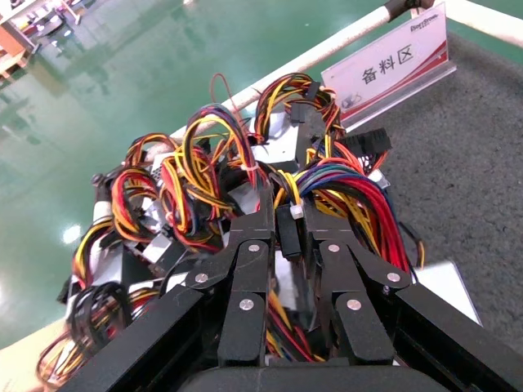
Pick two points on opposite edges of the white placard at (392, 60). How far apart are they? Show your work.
Real size ≈ 8.8 cm
Edges: (380, 38), (406, 84)
Apparent size = √((406 − 380)² + (84 − 38)²) = 53 px
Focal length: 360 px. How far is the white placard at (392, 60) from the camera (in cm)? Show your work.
Depth = focal length × real size / apparent size = 360 × 8.8 / 53 = 59.8 cm
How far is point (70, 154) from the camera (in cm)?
348.6
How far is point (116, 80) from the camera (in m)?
4.322
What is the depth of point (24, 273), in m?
2.535
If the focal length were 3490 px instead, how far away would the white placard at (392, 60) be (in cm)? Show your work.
Depth = focal length × real size / apparent size = 3490 × 8.8 / 53 = 579.5 cm
